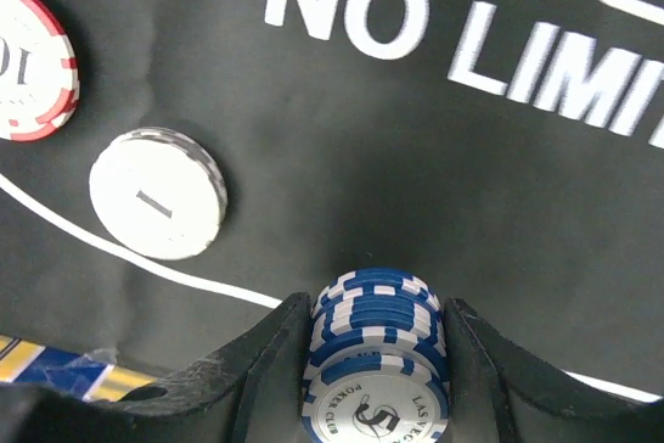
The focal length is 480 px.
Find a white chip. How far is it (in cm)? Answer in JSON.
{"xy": [159, 192], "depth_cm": 14.3}
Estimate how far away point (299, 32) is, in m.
0.133
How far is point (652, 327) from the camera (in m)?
0.177
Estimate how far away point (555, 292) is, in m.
0.172
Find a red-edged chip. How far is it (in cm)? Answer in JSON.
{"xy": [31, 63], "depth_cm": 13.0}
